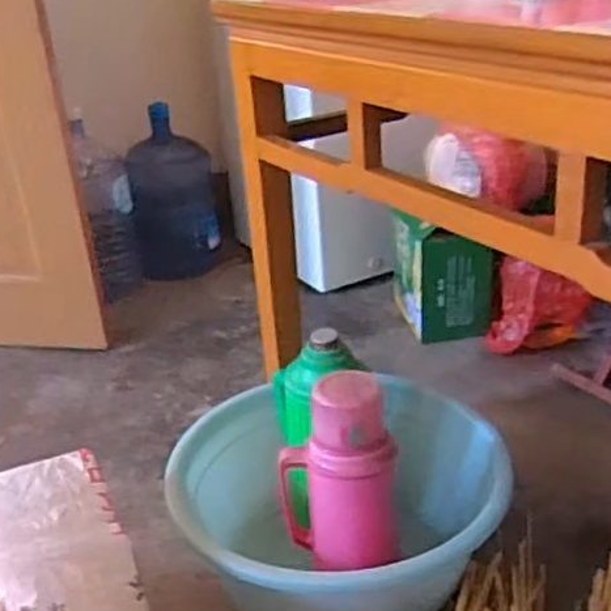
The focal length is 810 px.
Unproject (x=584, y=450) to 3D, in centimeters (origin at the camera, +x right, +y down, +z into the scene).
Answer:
(43.1, 22.5, 124.8)

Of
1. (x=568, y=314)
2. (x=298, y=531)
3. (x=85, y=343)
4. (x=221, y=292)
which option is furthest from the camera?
(x=221, y=292)

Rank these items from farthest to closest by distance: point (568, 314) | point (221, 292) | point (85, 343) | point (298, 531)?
1. point (221, 292)
2. point (85, 343)
3. point (568, 314)
4. point (298, 531)

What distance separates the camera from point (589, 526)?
1.142m

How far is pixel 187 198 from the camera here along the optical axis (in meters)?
2.077

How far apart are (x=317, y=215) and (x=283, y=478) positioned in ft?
3.127

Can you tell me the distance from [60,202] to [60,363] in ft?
1.097

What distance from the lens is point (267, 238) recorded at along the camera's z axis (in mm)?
1226

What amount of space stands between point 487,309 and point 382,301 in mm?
267

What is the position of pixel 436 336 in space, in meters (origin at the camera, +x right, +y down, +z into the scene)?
(0.276, 0.067, 1.712)

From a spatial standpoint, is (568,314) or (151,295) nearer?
(568,314)

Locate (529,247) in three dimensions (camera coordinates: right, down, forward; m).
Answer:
(0.205, -0.052, 0.747)

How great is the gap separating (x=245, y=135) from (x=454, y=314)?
0.742 metres

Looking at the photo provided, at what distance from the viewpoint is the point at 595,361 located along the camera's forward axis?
1.525 m

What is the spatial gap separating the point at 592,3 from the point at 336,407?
66.7 cm

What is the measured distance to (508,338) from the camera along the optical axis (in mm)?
1660

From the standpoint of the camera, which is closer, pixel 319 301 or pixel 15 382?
pixel 15 382

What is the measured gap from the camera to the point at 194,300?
2.002 m

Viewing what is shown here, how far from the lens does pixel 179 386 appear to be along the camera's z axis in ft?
5.553

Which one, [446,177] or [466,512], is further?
[446,177]

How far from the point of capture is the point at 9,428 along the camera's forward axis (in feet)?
5.036

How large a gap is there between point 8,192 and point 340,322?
0.747 metres

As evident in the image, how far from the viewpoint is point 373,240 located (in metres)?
1.912
